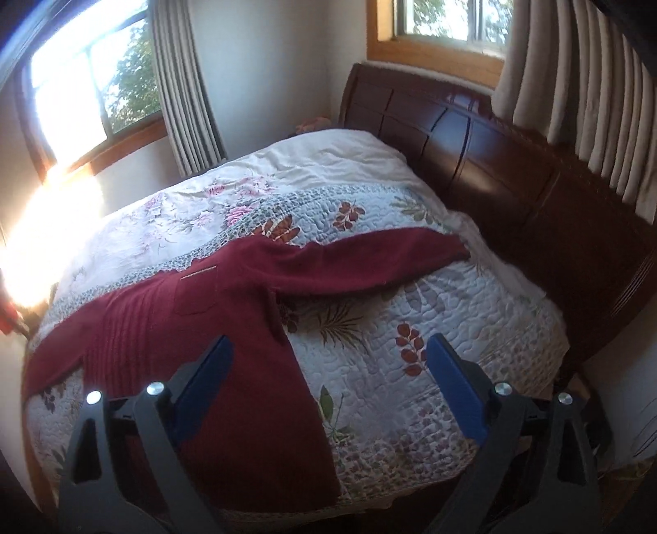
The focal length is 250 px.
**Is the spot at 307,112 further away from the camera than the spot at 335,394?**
yes

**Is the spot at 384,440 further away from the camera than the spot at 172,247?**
no

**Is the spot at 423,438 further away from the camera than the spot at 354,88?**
no

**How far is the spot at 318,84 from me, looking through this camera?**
64.0 inches

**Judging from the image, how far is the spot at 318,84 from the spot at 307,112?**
10.5 inches

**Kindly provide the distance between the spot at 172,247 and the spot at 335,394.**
31.2 inches

